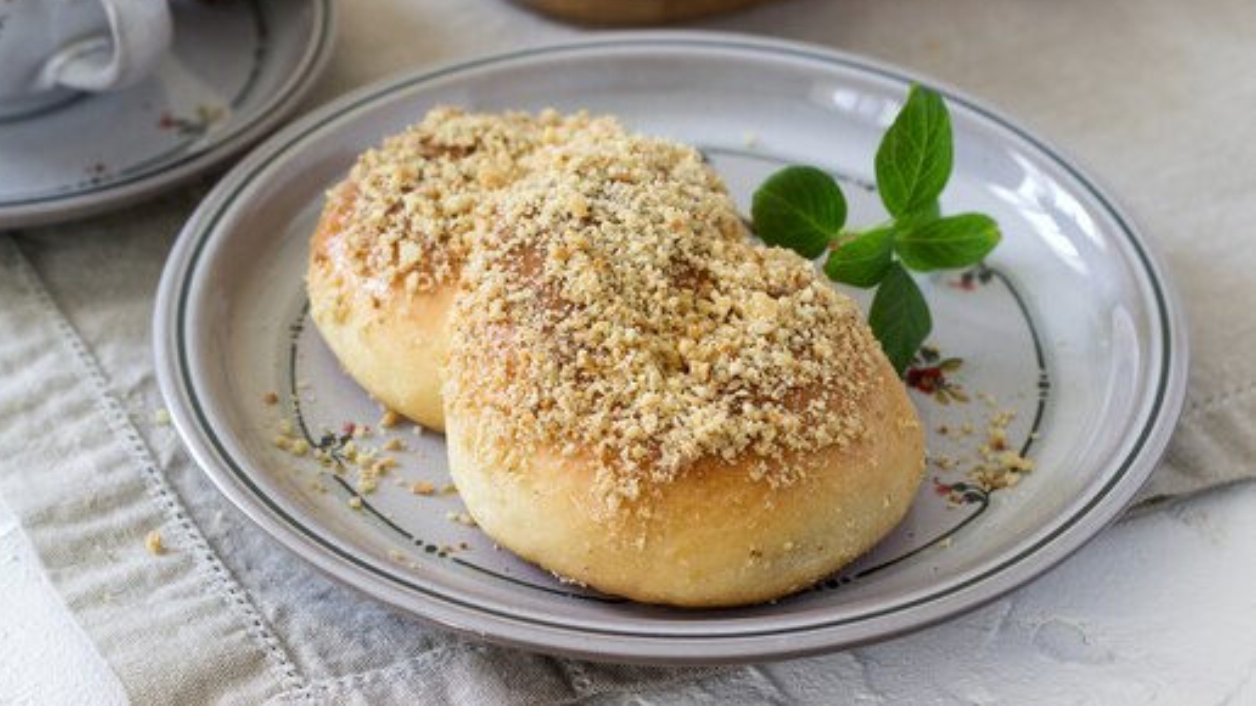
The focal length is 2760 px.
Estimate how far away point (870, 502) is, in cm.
48.7
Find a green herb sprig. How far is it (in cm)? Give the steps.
Position in the image: (894, 239)
Edge pixels: (887, 356), (916, 86)
Size in pixels = √((916 − 887)² + (356 − 86)²) = 272 px
Real size ≈ 5.3 cm
Distance = focal length × real size / size in pixels = 2760 × 5.3 / 272 = 53.8 cm
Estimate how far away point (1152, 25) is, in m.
0.674
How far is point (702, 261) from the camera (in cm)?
51.1
